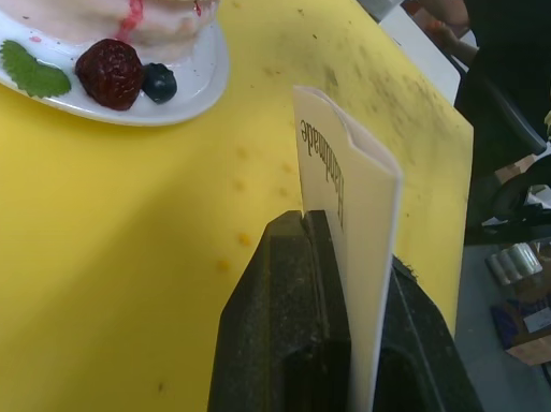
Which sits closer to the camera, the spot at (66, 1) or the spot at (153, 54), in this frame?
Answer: The spot at (66, 1).
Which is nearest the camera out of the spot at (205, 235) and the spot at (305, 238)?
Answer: The spot at (305, 238) is nearer.
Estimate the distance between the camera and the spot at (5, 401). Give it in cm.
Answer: Around 9 centimetres.
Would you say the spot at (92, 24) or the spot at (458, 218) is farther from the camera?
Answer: The spot at (458, 218) sits farther back.
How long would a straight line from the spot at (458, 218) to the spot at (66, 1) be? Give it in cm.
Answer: It's about 25 centimetres.
